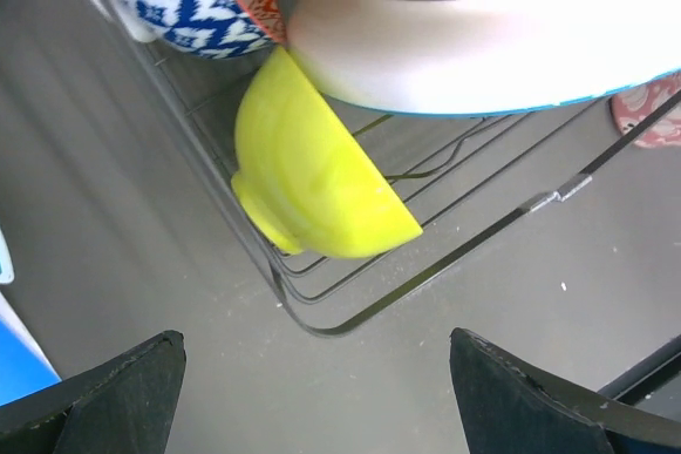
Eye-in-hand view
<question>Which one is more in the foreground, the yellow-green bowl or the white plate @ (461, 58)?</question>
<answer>The white plate.</answer>
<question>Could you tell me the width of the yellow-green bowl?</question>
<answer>8.6 centimeters.</answer>
